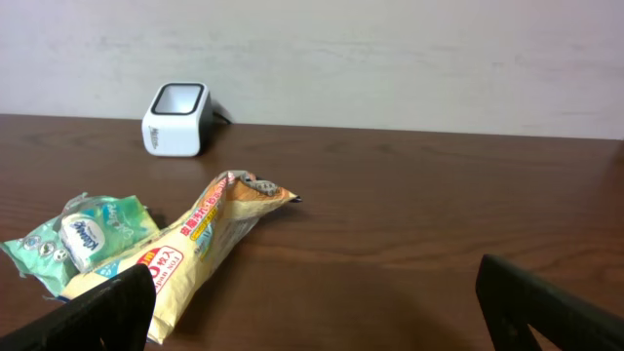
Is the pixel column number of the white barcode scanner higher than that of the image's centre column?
No.
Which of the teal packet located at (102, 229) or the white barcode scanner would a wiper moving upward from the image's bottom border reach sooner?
The teal packet.
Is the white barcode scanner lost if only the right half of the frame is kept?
Yes.
